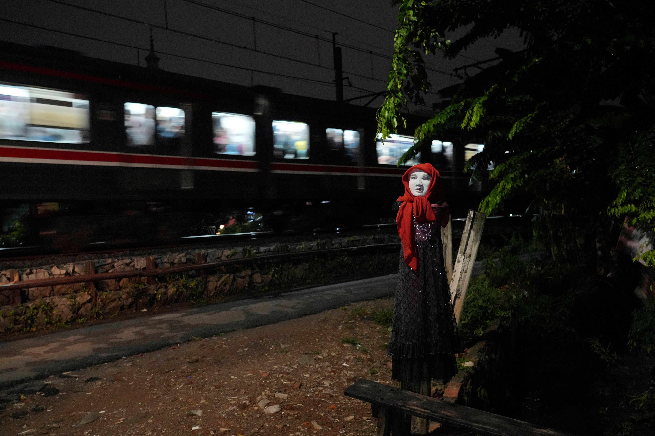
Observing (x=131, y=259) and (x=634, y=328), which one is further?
(x=131, y=259)

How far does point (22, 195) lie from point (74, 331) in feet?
10.7

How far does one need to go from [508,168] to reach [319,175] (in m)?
9.25

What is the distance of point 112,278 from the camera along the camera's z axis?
304 inches

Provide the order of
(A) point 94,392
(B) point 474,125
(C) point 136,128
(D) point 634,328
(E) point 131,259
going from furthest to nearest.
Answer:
1. (C) point 136,128
2. (E) point 131,259
3. (D) point 634,328
4. (A) point 94,392
5. (B) point 474,125

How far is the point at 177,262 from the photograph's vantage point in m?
8.85

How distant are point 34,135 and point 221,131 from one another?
378 centimetres

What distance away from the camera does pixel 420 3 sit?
421cm

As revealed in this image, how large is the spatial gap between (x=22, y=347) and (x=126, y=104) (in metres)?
5.36

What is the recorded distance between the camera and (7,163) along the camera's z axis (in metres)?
8.41

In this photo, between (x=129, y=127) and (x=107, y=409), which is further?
(x=129, y=127)

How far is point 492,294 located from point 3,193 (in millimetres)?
8142

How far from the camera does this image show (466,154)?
17.7m

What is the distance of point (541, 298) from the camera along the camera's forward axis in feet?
24.6

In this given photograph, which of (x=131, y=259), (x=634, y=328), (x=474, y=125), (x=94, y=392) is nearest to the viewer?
(x=474, y=125)

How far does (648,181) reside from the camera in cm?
297

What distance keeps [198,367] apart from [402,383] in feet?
8.37

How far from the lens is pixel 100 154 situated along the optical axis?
9359 millimetres

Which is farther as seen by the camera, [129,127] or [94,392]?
[129,127]

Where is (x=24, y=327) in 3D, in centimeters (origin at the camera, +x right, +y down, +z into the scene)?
(-427, 154, 684)

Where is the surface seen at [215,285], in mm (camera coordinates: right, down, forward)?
(-2022, 1216, 8789)

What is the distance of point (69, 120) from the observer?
901 centimetres

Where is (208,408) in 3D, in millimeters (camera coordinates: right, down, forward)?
(-1040, 1668, 4234)
